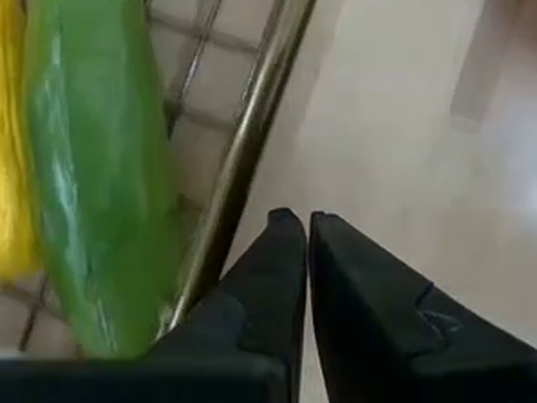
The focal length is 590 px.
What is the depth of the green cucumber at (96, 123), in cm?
17.7
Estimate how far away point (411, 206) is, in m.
0.19
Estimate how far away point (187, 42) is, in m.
0.21
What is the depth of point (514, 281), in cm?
18.2
